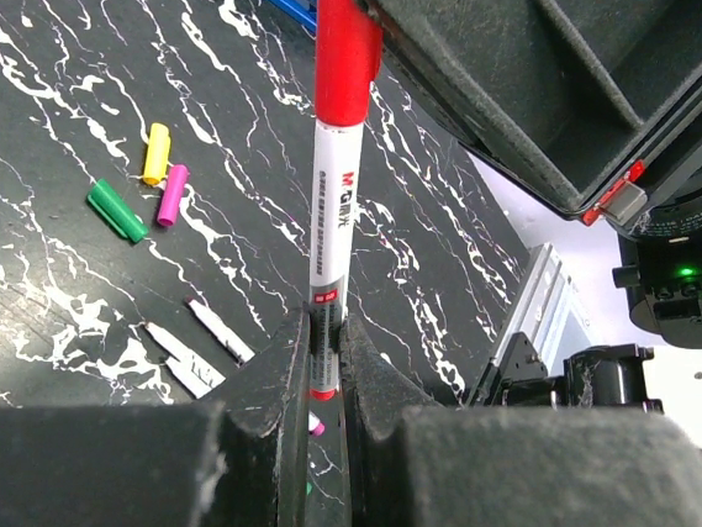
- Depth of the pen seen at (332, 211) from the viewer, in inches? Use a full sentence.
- The z-distance from the camera to the pen seen at (332, 211) is 4.4 inches.
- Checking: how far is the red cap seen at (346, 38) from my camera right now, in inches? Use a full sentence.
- The camera is separated from the red cap seen at (346, 38) by 3.3 inches.
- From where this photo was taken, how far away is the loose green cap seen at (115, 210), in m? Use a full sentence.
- The z-distance from the camera to the loose green cap seen at (115, 210) is 0.281 metres.
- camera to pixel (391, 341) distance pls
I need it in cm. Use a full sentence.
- The distance between the lens and pixel (391, 341) is 42.6 centimetres.
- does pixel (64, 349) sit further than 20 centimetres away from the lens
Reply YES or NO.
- YES
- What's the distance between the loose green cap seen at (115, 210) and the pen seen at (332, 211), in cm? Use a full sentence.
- The segment joining the loose green cap seen at (115, 210) and the pen seen at (332, 211) has a length of 21.8 centimetres.
